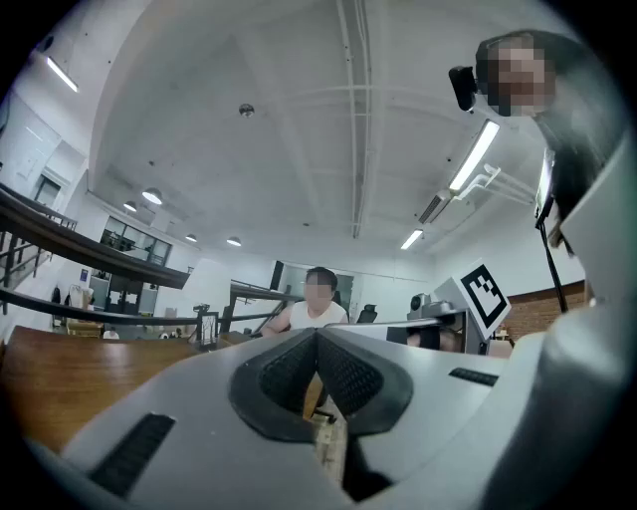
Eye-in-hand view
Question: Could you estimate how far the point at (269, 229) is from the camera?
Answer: 539.5 cm

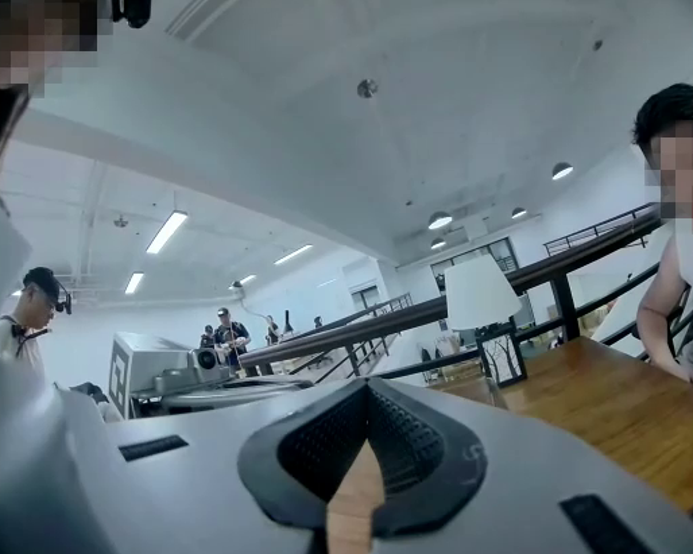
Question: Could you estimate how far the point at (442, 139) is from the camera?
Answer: 278.1 cm

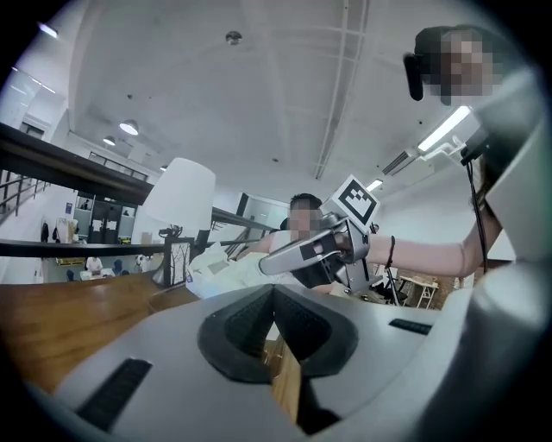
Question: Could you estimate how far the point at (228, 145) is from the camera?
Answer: 384.9 cm

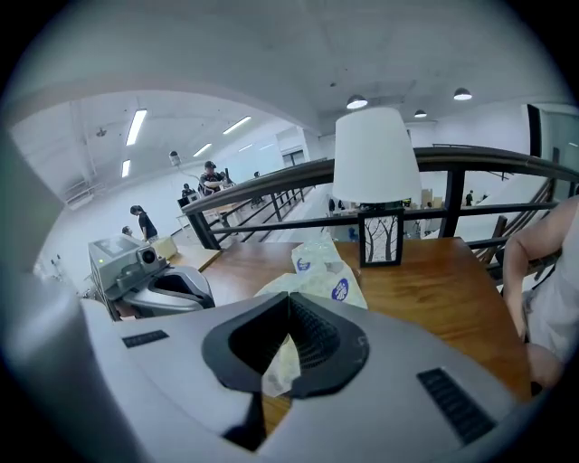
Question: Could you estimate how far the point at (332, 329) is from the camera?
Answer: 6.2 cm

